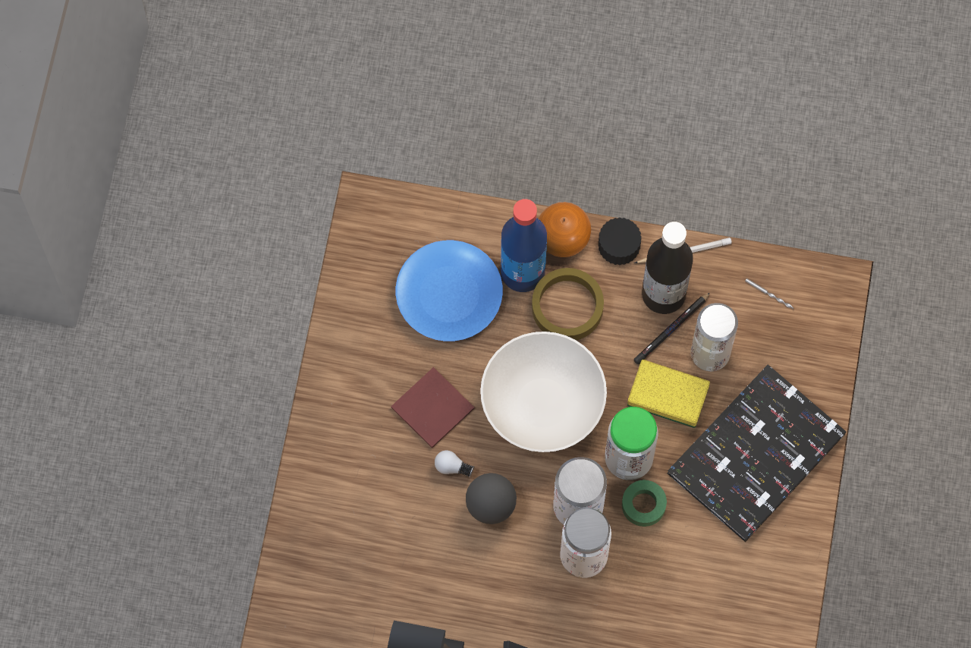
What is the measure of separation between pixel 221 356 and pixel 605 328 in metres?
1.072

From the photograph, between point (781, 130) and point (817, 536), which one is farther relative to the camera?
point (781, 130)

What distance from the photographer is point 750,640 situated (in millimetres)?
3735

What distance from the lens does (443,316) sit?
3.874 m

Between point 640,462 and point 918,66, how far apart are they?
4.778ft

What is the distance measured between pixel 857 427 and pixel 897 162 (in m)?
0.475

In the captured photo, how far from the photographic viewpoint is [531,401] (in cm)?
383.5

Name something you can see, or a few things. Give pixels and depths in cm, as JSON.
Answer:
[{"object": "bowl", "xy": [543, 391], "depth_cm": 384.0}, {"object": "jar", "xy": [631, 443], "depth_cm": 367.8}]

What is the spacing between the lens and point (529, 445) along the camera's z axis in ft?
12.428

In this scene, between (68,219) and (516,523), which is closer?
(516,523)

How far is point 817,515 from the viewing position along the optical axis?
3.789 meters

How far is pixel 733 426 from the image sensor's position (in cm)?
381.4

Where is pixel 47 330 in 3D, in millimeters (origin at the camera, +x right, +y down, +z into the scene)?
(-726, 11, 4775)

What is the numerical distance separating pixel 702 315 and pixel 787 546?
0.326m

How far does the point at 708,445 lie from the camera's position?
3806 millimetres

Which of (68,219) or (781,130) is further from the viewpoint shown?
(781,130)

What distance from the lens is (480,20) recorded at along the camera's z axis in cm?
495.6

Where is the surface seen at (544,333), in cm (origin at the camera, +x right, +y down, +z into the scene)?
(7.8, 1.3, 381.3)
